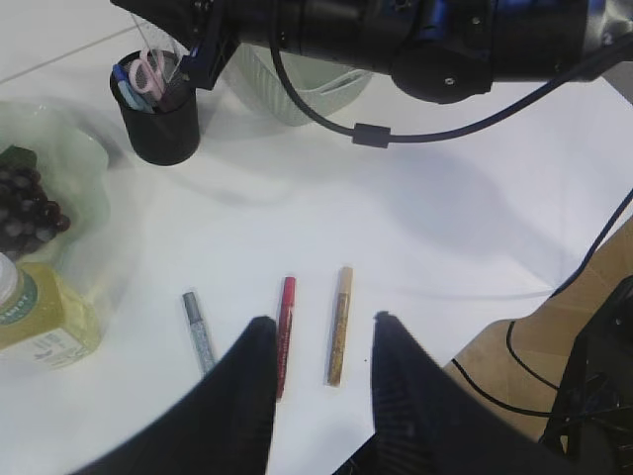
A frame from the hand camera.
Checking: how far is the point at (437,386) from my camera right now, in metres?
about 0.085 m
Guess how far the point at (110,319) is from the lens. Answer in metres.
about 0.501 m
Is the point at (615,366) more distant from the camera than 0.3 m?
yes
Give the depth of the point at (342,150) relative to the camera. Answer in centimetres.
about 63.2 cm
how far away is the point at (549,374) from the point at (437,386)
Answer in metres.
about 1.528 m
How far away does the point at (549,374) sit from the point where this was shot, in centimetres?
about 140.8 cm
